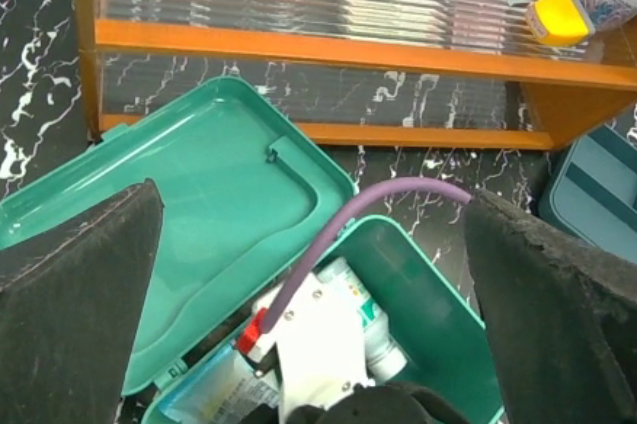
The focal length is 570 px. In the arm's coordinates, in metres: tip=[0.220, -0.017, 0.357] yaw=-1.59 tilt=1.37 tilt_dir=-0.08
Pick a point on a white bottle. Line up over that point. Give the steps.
White bottle: pixel (387, 360)
Going straight down, the gripper lands at: (193, 328)
Error right in the image ≈ 0.161 m
Error up in the image ≈ -0.006 m
Image right, in the arm's axes = (cos(yaw), sin(yaw)) = (cos(-1.59), sin(-1.59)) = (-0.019, -1.000)
Image up, in the arm's axes = (-sin(yaw), cos(yaw)) = (1.000, -0.019)
Move = error right * image right + error up * image up = 0.161 * (-0.019, -1.000) + (-0.006) * (1.000, -0.019) = (-0.009, -0.161) m
New position = tip + move = (0.220, -0.017) + (-0.009, -0.161) = (0.211, -0.178) m
Length of the move = sqrt((-0.009)^2 + (-0.161)^2) = 0.161 m
Lined up before moving (within 0.02 m)? 0.161 >= 0.02, so no
